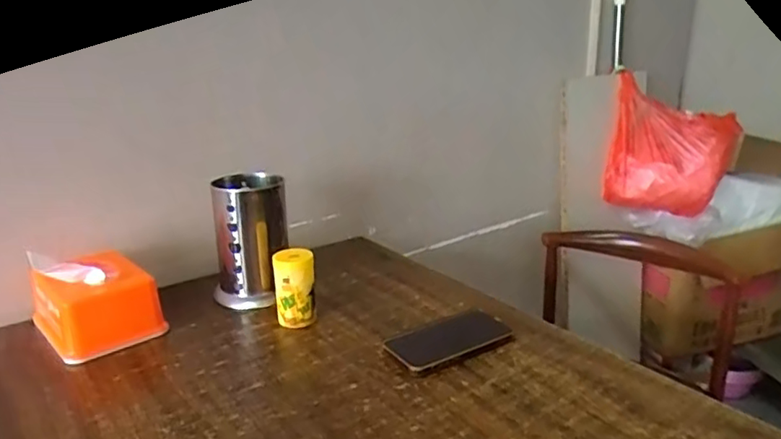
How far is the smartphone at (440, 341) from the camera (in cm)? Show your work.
Edge pixels: (396, 358), (499, 320)
True size parallel to the image plane ≈ 12.9 cm
Apparent size = √((499 - 396)² + (358 - 320)²) = 110 px
Focal length ≈ 570 px
Depth = focal length · true size / apparent size = 570 · 12.9 / 110 = 66.8 cm
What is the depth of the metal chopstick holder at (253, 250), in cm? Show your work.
Edge pixels: (249, 172), (253, 308)
True size parallel to the image plane ≈ 17.5 cm
Apparent size = √((253 - 249)² + (308 - 172)²) = 136 px
Depth = focal length · true size / apparent size = 570 · 17.5 / 136 = 73.3 cm
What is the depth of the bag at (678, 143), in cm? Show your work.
Edge pixels: (632, 73), (612, 205)
True size parallel to the image plane ≈ 29.9 cm
Apparent size = √((632 - 612)² + (205 - 73)²) = 134 px
Depth = focal length · true size / apparent size = 570 · 29.9 / 134 = 127.2 cm
